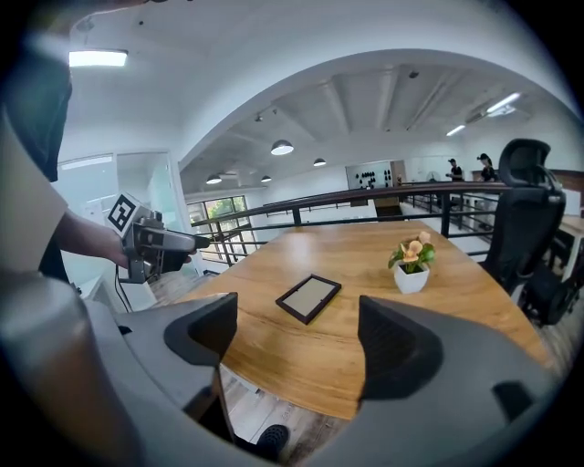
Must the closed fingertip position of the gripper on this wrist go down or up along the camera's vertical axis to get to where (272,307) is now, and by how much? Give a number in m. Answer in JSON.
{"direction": "down", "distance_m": 0.156}

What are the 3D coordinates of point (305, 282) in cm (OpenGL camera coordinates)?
(3.6, -16.4, -40.9)

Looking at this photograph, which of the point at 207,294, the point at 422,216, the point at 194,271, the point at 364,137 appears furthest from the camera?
the point at 364,137

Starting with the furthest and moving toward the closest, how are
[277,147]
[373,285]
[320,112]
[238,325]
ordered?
[320,112], [277,147], [373,285], [238,325]

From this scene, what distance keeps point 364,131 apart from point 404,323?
6.292 metres

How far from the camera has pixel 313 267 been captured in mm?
500

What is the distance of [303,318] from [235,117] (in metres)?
1.979

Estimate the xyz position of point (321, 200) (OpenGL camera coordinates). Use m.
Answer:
(0.237, 0.248, -1.137)

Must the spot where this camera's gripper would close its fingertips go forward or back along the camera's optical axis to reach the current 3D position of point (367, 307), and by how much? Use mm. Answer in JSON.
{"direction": "back", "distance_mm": 39}

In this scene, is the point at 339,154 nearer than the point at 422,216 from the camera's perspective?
No

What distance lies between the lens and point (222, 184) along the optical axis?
485.2 centimetres

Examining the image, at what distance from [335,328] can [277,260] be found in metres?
0.412

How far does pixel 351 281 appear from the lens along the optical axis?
1.245 ft

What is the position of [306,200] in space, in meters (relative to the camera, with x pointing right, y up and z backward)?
(0.112, 0.262, -1.212)

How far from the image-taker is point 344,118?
352.9 centimetres

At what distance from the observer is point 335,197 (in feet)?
3.549

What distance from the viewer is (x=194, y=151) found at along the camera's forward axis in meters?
1.785

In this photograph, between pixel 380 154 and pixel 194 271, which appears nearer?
pixel 194 271

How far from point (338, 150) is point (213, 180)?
492.0 cm

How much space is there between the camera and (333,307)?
300mm

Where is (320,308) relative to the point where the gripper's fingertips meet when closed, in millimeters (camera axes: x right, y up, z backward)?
(72, -136, -192)

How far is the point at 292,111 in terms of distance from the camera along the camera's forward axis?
3.126 meters

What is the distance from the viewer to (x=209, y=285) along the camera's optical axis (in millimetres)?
483

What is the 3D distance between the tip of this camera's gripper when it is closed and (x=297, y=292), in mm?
293

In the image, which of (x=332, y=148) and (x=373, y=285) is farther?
(x=332, y=148)

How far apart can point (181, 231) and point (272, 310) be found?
2597 millimetres

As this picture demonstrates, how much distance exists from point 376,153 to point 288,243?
236.17 inches
